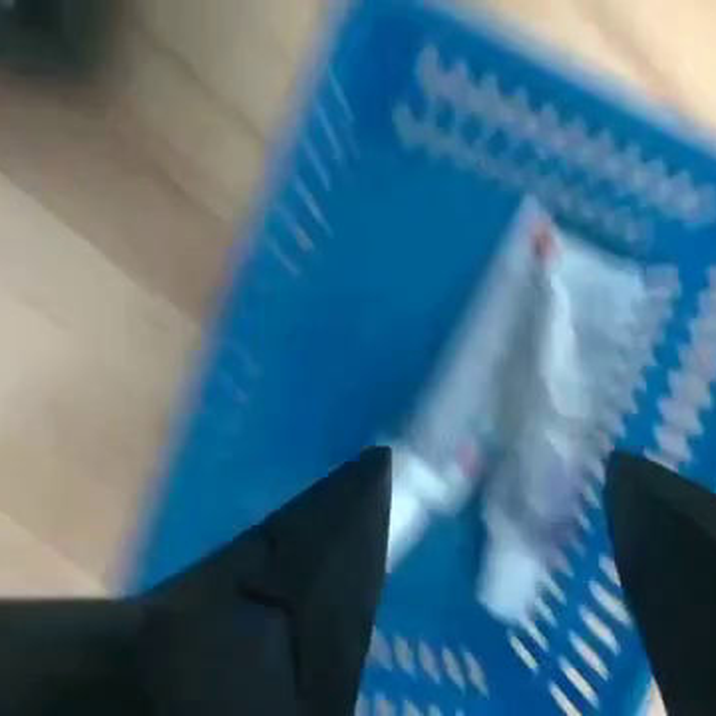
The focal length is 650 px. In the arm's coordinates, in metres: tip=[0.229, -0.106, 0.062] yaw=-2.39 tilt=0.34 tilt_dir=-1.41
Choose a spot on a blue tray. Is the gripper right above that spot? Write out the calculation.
Blue tray: at (448, 126)
Going straight down, the gripper lands at: (440, 412)
Offset right in the picture ≈ 0.000 m
Offset up in the picture ≈ 0.073 m
Picture right, in the arm's axes = (cos(yaw), sin(yaw)) = (cos(-2.39), sin(-2.39)) = (-0.731, -0.683)
Picture up, in the arm's axes = (-sin(yaw), cos(yaw)) = (0.683, -0.731)
Move = offset right × picture right + offset up × picture up = 0.000 × (-0.731, -0.683) + 0.073 × (0.683, -0.731) = (0.050, -0.053) m
Goal = tip + move = (0.229, -0.106) + (0.050, -0.053) = (0.279, -0.159) m
Length of the move = √(0.050² + (-0.053)²) = 0.073 m
Lined up (within 0.02 m)? 0.073 ≥ 0.02, so no
